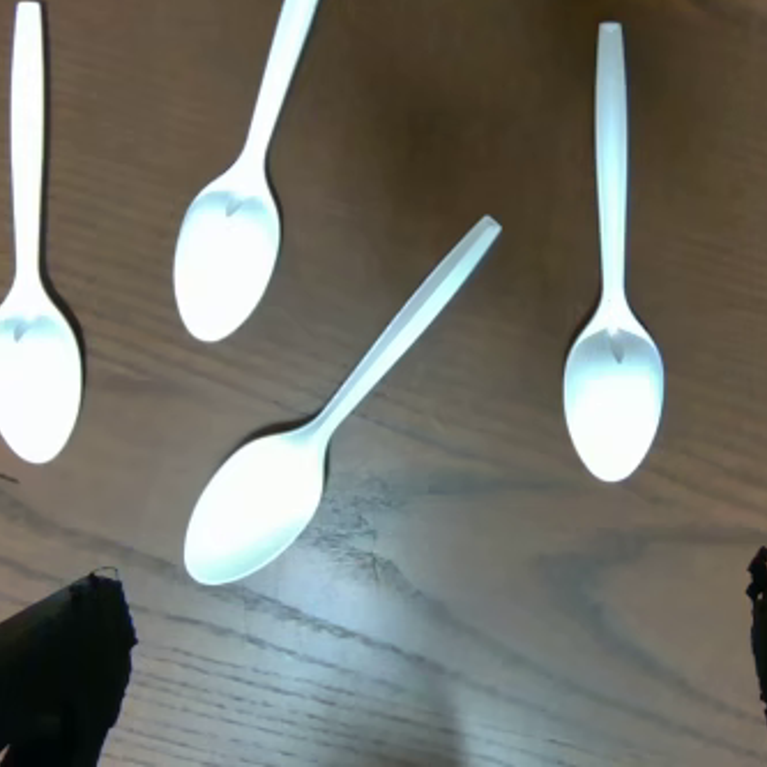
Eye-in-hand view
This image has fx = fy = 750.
Is the white spoon @ (x=616, y=365) inside 10 centimeters of the manipulator's finger tips? (Y/N)
Answer: N
